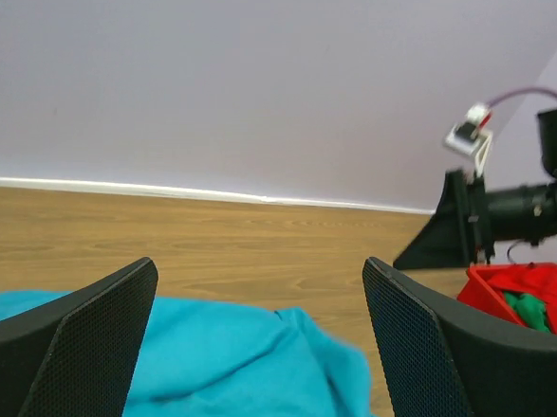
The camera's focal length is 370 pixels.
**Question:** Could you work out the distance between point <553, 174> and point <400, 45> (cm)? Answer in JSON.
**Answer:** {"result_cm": 46.6}

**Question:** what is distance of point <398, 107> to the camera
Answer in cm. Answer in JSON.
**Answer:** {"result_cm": 80.2}

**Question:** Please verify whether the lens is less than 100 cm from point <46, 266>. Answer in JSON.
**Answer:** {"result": true}

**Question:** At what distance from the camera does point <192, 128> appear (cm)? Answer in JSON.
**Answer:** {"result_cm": 69.2}

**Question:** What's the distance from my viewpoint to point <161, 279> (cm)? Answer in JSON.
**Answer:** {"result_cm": 54.9}

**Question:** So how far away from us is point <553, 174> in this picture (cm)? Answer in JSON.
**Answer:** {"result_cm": 34.7}

